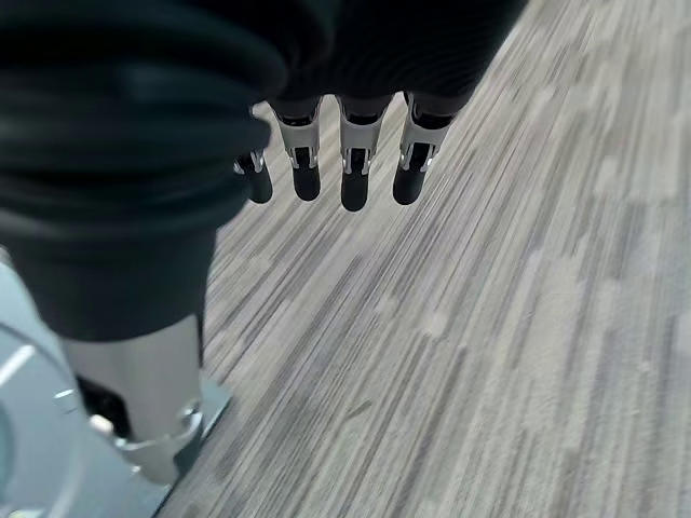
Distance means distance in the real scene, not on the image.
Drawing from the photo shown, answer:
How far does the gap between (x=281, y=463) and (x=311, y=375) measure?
0.154m

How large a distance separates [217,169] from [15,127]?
0.024m

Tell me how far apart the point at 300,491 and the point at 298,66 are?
1.971ft

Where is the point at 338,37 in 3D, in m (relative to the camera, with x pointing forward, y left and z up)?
(0.057, -0.002, 0.040)

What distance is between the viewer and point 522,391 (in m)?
0.541

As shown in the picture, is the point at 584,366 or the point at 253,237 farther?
the point at 253,237

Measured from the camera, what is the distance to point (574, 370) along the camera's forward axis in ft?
1.775

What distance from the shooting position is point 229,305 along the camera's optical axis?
31.54 inches

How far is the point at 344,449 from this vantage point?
0.552m

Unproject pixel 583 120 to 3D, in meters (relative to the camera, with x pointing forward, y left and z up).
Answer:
(0.909, -0.688, 0.420)

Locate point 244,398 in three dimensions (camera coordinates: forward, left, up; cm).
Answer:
(64.7, 15.9, -23.4)

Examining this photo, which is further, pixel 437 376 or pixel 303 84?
pixel 437 376

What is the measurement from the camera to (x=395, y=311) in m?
0.687

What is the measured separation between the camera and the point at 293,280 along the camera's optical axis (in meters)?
0.806

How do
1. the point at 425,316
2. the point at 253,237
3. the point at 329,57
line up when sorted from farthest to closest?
the point at 253,237 → the point at 425,316 → the point at 329,57

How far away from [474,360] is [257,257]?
0.563m

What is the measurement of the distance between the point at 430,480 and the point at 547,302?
377 mm

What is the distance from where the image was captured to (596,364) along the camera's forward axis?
0.539 meters

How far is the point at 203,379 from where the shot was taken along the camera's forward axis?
2.270ft

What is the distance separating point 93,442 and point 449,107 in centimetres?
51.5

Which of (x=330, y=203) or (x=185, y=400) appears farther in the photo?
(x=330, y=203)

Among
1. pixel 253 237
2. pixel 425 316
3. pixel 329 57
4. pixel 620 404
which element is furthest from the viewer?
pixel 253 237

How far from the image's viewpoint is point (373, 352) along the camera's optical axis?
645mm
